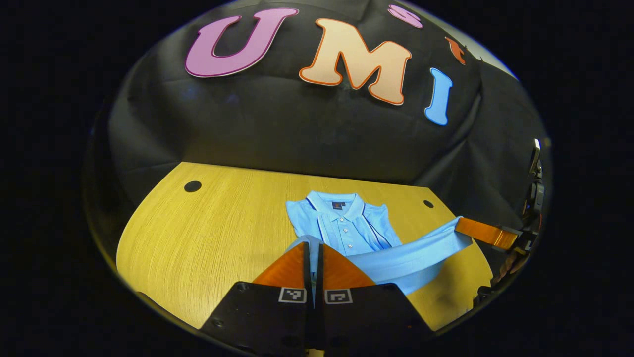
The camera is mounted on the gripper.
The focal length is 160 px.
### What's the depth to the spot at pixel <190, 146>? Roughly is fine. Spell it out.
Three hundred sixty-five millimetres.

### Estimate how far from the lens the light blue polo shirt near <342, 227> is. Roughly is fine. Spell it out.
Three hundred twenty-five millimetres.

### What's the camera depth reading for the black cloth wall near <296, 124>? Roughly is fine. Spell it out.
Three hundred ninety-seven millimetres.

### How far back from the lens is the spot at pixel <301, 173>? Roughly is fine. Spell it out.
Five hundred four millimetres.

